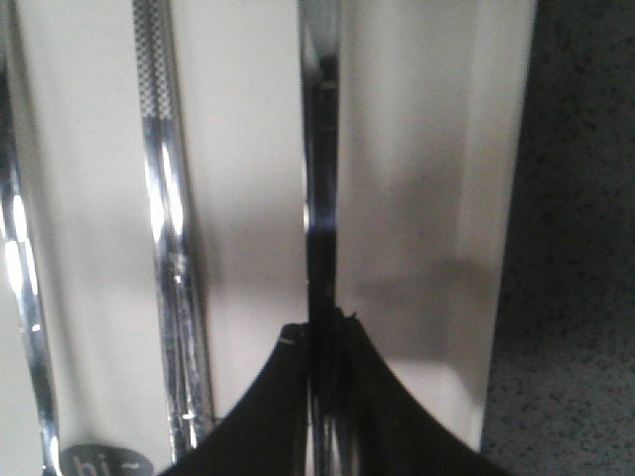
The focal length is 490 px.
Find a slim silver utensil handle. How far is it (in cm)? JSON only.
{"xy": [186, 366], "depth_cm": 14.6}
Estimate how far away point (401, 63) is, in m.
0.12
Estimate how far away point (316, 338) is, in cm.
10.5
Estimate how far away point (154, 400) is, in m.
0.15
